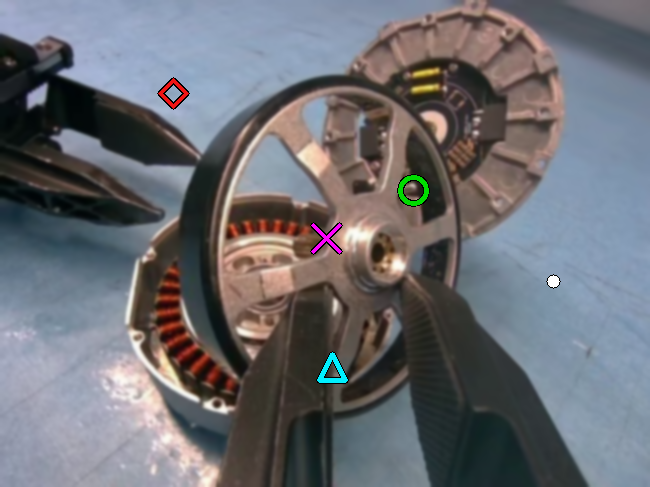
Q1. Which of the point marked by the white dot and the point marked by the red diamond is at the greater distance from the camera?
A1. point marked by the red diamond

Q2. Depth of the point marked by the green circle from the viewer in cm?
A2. 13.6

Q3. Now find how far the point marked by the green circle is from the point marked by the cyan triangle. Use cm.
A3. 8.4

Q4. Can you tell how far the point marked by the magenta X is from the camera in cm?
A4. 9.8

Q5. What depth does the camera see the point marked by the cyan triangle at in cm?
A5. 6.8

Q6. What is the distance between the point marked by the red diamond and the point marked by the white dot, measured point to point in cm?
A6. 26.4

